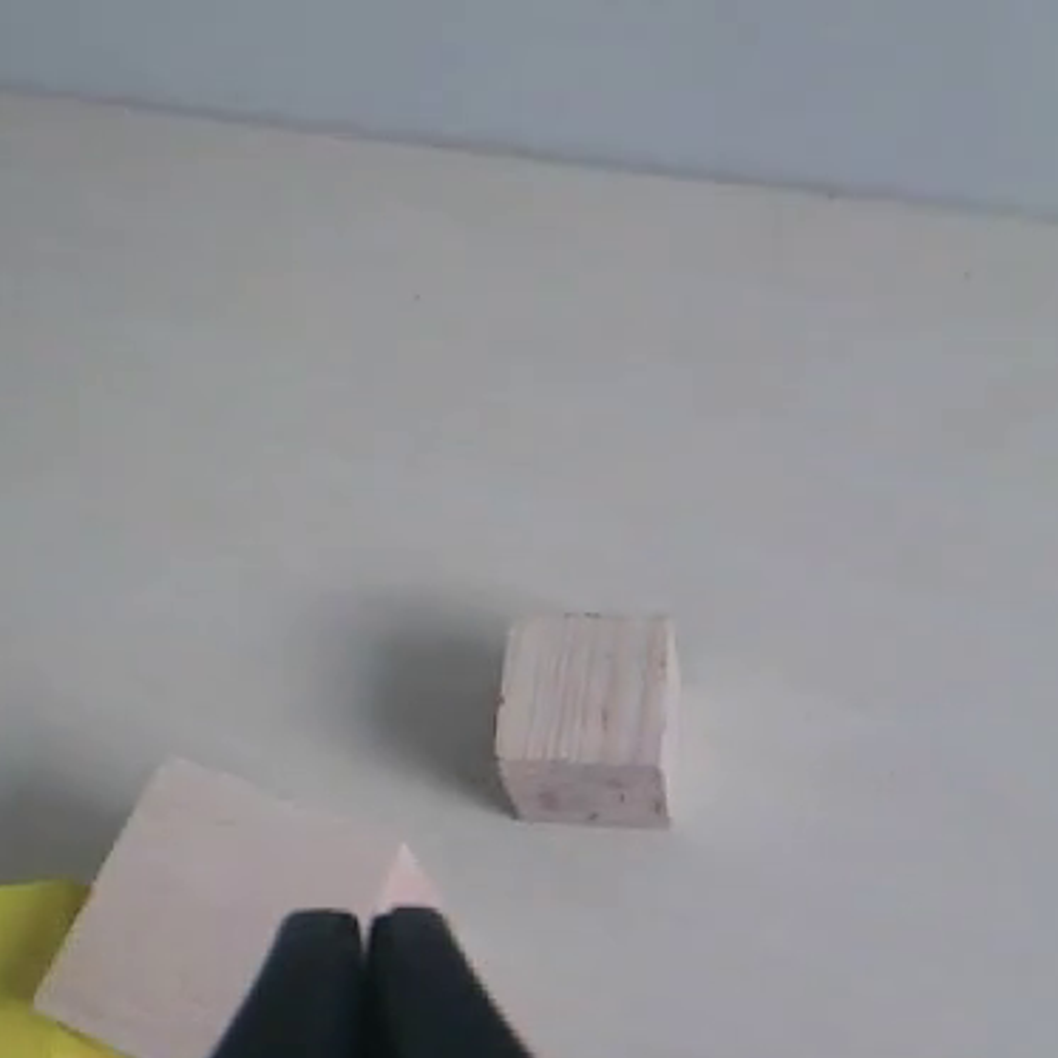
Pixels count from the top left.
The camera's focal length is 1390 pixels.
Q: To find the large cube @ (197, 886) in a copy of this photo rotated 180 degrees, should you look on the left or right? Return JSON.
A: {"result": "right"}
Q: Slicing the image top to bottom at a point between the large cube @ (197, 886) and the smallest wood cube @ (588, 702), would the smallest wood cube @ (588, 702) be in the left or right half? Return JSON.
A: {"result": "right"}
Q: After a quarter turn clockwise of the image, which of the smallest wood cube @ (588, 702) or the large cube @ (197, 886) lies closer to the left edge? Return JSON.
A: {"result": "the large cube"}
